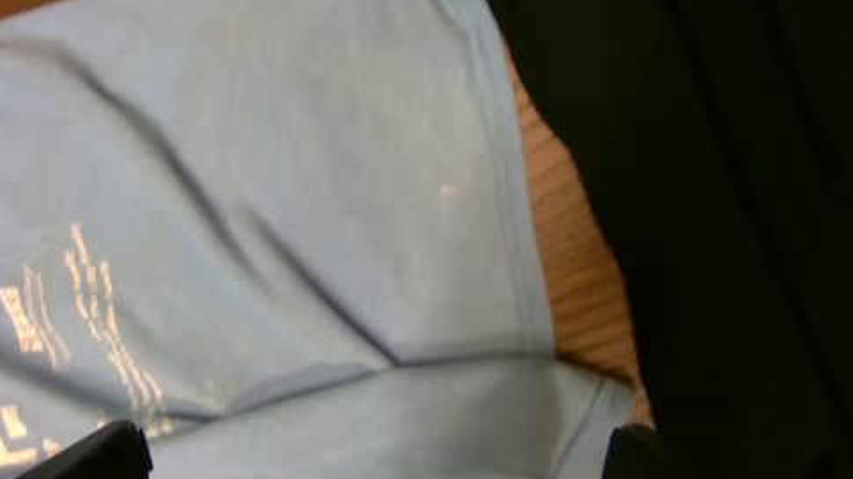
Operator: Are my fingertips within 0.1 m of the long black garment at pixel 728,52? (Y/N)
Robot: N.
